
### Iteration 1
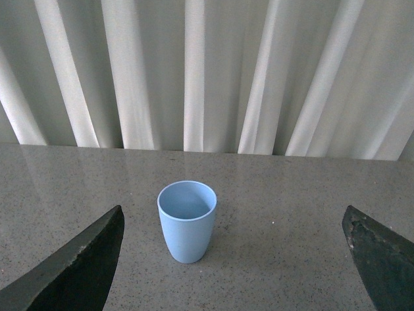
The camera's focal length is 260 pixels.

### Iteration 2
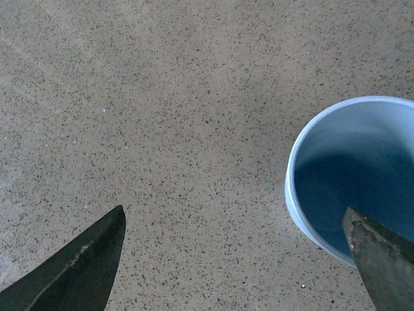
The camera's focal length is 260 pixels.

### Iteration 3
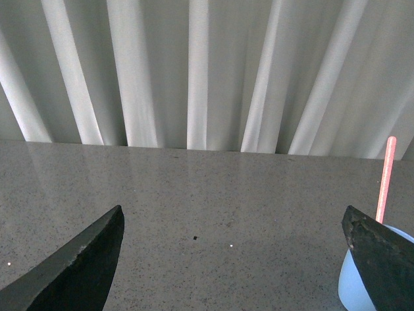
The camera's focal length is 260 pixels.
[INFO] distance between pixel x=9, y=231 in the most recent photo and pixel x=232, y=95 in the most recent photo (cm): 49.0
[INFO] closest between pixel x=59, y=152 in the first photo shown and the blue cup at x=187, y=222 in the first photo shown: blue cup at x=187, y=222 in the first photo shown
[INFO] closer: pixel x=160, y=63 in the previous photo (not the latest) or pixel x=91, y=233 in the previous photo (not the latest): pixel x=91, y=233 in the previous photo (not the latest)
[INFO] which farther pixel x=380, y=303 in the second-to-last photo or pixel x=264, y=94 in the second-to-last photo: pixel x=264, y=94 in the second-to-last photo
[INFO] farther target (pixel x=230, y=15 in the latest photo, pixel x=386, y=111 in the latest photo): pixel x=386, y=111 in the latest photo
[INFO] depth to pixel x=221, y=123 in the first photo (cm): 62.5
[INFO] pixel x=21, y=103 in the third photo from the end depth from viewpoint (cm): 59.9
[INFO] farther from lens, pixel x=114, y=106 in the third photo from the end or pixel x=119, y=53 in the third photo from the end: pixel x=114, y=106 in the third photo from the end
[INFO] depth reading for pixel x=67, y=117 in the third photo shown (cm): 65.6
